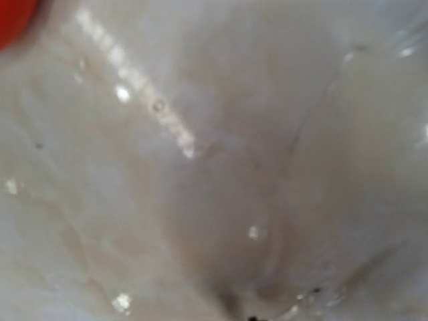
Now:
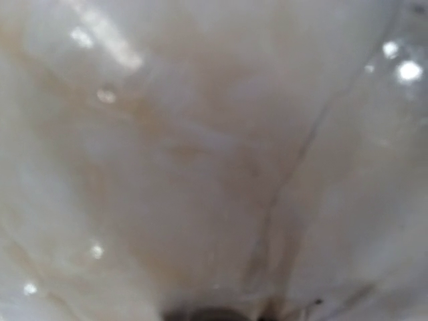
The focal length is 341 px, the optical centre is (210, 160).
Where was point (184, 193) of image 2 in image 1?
[207, 183]
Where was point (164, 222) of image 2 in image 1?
[191, 208]
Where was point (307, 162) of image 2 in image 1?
[294, 159]
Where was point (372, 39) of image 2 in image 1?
[332, 69]
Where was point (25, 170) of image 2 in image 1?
[91, 164]
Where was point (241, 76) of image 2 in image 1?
[246, 96]
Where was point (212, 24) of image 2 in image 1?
[227, 62]
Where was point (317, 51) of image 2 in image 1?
[295, 78]
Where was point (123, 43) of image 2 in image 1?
[170, 74]
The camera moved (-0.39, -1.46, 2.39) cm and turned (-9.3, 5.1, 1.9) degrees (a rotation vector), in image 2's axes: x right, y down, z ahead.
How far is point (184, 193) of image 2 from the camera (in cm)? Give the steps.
Same point in image 1: (207, 183)
Lens distortion: small
With the camera's turn undone = (207, 183) rotated by (9.3, -5.1, -1.9) degrees = (176, 128)
Shift in y = 128 − 193 = -65 px
Pixels from centre = 128 − 160 = -32 px
Depth = (focal length × move down − pixels from centre × move ahead) ÷ shift = (341 × (-1.46) − (-32) × 2.39) ÷ (-65) = (-497.86 − (-76.48)) ÷ (-65) = -421.38 ÷ (-65) = 6.5 cm
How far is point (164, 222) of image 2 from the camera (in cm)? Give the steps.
Same point in image 1: (191, 208)
Lens distortion: small
With the camera's turn undone = (191, 208) rotated by (9.3, -5.1, -1.9) degrees = (161, 154)
Shift in y = 154 − 222 = -68 px
Pixels from centre = 154 − 160 = -6 px
Depth = (focal length × move down − pixels from centre × move ahead) ÷ shift = (341 × (-1.46) − (-6) × 2.39) ÷ (-68) = (-497.86 − (-14.34)) ÷ (-68) = -483.52 ÷ (-68) = 7.1 cm
